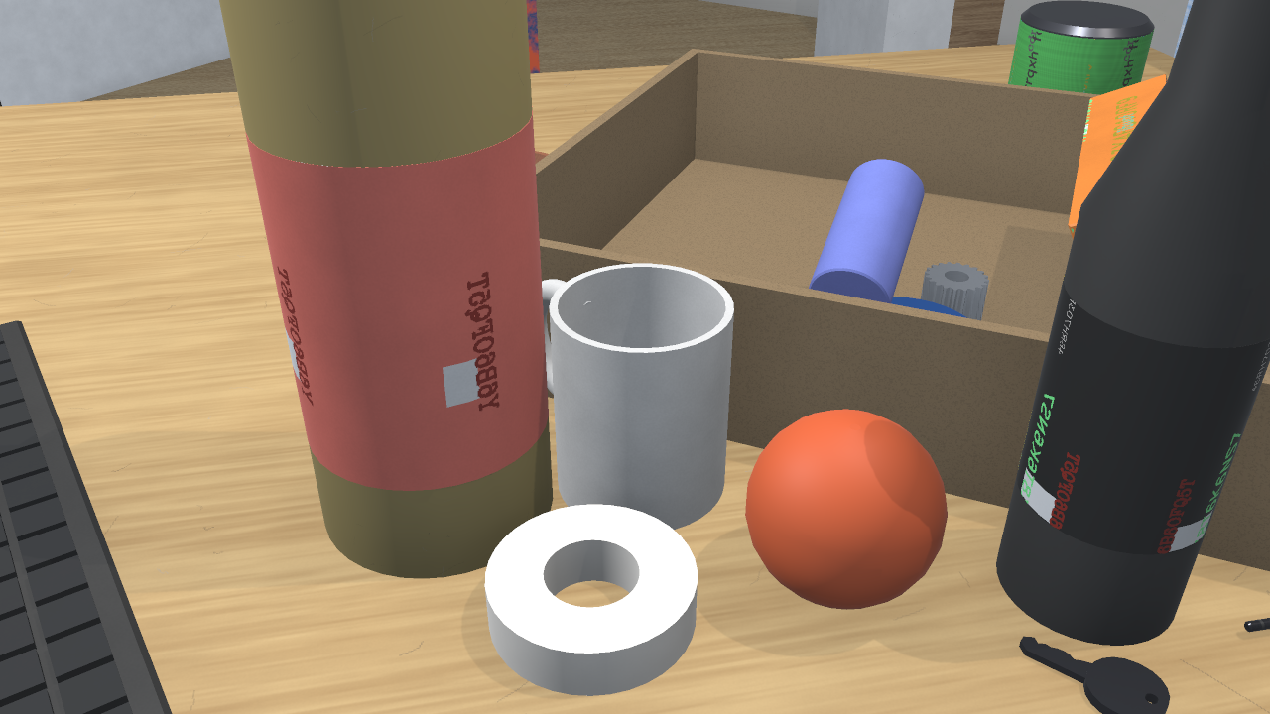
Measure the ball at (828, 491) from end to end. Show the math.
Actual span: about 6.4 cm
Endpoints: (774, 437), (917, 580)
Span in pixels = sqrt((917 - 774)^2 + (580 - 437)^2) = 202 px
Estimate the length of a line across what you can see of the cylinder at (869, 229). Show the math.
Actual span: about 3.5 cm
Endpoints: (834, 219), (909, 242)
Span in pixels = sqrt((909 - 834)^2 + (242 - 219)^2) = 78 px
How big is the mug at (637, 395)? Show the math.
Actual span: about 9.5 cm
Endpoints: (637, 263), (637, 510)
Span in pixels = 510 - 263 = 247 px
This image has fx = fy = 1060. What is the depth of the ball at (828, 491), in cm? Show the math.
Depth = focal length * actual span / span in pixels = 1060 * 6.4 / 202 = 33.6 cm
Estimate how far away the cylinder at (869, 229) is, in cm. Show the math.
Depth = focal length * actual span / span in pixels = 1060 * 3.5 / 78 = 47.6 cm
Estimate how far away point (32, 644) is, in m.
0.328
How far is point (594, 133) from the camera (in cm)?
55.5
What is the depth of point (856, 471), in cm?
32.8
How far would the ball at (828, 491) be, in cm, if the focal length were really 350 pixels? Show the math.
Depth = focal length * actual span / span in pixels = 350 * 6.4 / 202 = 11.1 cm
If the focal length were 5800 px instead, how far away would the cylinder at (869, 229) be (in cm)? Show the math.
Depth = focal length * actual span / span in pixels = 5800 * 3.5 / 78 = 260.3 cm
